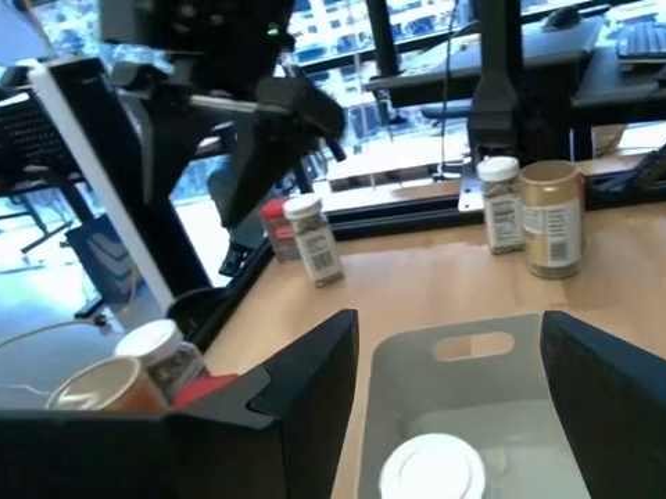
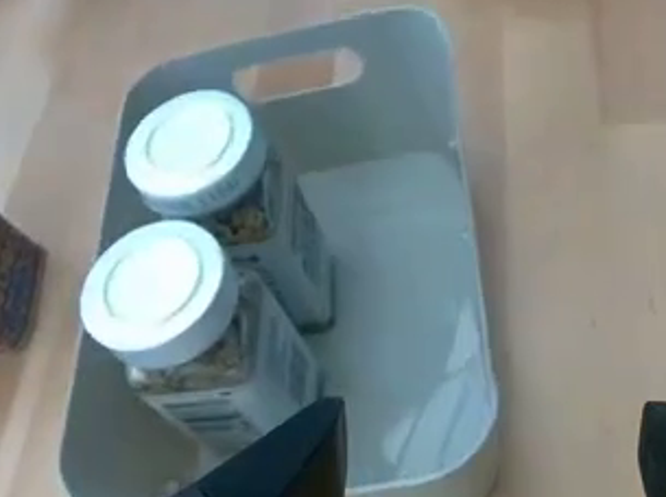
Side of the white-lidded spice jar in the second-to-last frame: right.
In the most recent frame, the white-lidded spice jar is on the left.
